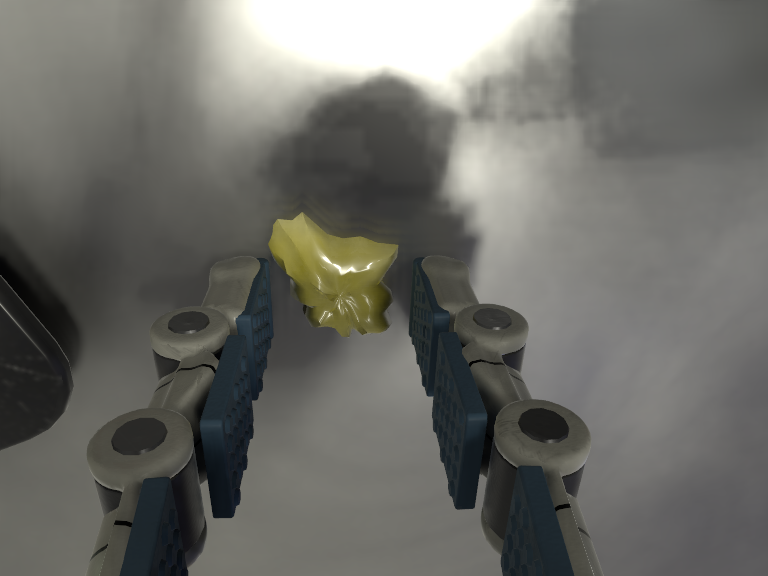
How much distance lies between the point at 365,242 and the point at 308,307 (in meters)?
0.021

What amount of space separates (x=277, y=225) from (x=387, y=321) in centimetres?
3.6

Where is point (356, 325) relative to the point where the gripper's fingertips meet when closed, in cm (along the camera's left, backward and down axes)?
(-0.3, -1.0, -0.2)

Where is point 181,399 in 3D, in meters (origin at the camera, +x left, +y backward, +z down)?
(0.034, -0.102, 0.019)

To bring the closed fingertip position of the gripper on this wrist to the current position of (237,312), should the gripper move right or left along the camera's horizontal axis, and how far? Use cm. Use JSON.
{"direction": "left", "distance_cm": 2.0}

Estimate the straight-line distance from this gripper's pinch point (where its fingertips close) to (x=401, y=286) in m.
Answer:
0.024

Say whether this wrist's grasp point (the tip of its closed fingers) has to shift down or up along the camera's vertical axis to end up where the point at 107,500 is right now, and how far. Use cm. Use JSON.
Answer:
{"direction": "down", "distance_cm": 2.0}

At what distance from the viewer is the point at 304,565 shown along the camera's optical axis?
0.209 m

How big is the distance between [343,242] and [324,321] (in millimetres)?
19

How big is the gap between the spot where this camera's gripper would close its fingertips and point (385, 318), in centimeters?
1.8

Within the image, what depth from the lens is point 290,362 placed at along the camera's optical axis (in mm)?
166

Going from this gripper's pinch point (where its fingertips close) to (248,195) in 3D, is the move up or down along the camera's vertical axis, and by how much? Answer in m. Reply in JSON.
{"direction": "up", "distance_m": 0.032}

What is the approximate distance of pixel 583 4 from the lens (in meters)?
0.125

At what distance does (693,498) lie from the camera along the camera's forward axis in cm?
20.6

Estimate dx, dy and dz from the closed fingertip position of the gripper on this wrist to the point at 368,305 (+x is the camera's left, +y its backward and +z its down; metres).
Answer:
(-0.006, -0.009, -0.007)

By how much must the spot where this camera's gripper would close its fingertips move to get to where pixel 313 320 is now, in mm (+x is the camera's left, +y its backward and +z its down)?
(8, -8, -3)

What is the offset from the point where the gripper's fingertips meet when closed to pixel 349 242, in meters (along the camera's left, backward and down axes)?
(-0.001, -0.007, -0.022)

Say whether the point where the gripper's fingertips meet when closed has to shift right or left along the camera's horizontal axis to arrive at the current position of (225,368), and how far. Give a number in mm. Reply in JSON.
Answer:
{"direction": "left", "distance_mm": 19}

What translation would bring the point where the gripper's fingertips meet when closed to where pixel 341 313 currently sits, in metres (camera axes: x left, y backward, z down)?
(0.001, -0.008, -0.005)

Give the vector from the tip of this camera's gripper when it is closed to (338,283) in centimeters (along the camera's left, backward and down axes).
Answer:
(0.1, -0.6, -1.2)
